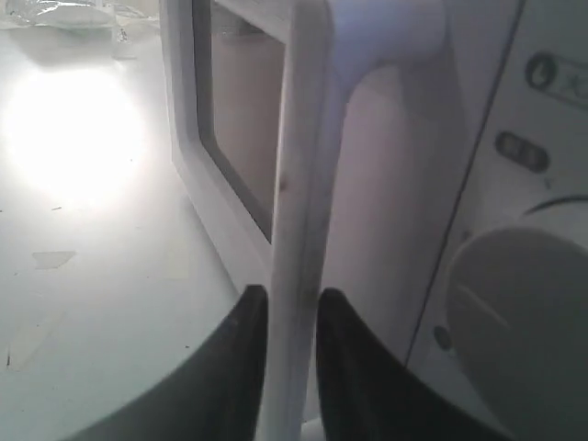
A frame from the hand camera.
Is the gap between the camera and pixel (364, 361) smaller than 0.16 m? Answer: Yes
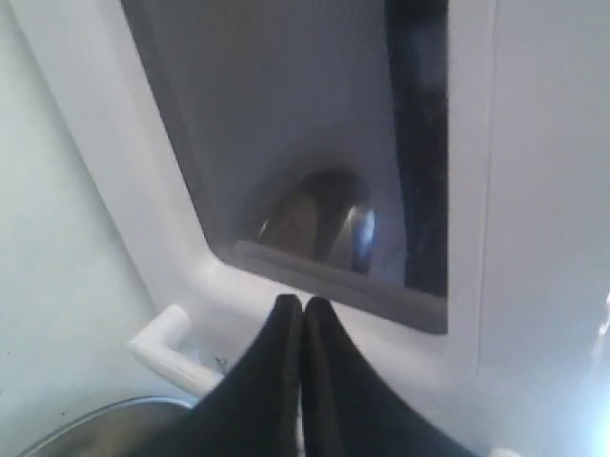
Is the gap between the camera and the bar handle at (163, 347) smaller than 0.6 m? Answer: Yes
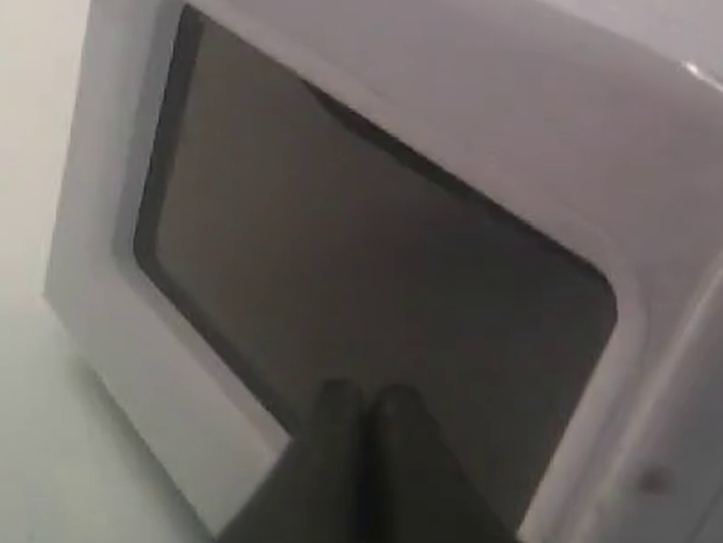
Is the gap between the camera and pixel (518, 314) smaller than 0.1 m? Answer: No
